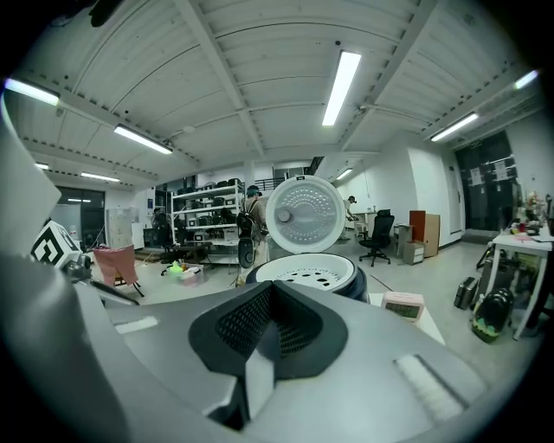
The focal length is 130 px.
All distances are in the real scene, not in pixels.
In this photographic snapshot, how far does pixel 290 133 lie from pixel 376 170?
2.653 meters

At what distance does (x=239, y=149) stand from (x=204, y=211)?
5.887ft

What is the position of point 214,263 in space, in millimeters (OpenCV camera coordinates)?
(-1435, 1084, 2843)

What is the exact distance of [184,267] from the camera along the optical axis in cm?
211.0

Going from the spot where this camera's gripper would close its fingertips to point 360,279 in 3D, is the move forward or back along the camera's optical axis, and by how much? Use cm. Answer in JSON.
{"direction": "forward", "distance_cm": 12.1}

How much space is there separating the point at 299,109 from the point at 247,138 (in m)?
1.304

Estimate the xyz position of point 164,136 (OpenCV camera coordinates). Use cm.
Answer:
(-222.4, -163.8, 189.3)

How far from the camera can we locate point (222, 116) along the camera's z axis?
1776 millimetres

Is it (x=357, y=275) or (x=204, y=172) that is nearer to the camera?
(x=357, y=275)

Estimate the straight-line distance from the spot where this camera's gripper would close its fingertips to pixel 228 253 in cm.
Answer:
355.4

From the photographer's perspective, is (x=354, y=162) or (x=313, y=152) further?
(x=354, y=162)

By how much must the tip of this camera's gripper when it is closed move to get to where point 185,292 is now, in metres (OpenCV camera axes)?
(-1.431, 1.147, 1.595)

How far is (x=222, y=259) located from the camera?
9.681 ft

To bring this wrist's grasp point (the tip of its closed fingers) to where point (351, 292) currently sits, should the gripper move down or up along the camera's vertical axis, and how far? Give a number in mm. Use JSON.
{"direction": "down", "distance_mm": 83}

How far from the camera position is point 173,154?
2.375 m

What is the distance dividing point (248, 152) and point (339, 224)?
3445mm

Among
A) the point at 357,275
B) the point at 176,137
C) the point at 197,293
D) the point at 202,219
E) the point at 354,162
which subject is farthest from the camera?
the point at 354,162

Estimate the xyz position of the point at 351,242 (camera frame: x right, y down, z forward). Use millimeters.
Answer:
(2307, 758, 3606)

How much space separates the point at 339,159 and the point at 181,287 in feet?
17.409

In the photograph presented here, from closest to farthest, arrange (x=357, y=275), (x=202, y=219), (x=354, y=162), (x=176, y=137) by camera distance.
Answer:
(x=357, y=275) < (x=176, y=137) < (x=202, y=219) < (x=354, y=162)

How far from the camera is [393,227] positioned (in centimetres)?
236.9

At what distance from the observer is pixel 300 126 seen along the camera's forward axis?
7.688 feet

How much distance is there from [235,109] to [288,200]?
1.979 meters

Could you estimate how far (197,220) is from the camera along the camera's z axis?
3.104 meters

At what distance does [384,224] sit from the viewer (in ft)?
7.513

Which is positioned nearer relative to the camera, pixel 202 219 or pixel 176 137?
pixel 176 137

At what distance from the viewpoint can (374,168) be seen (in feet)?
10.340
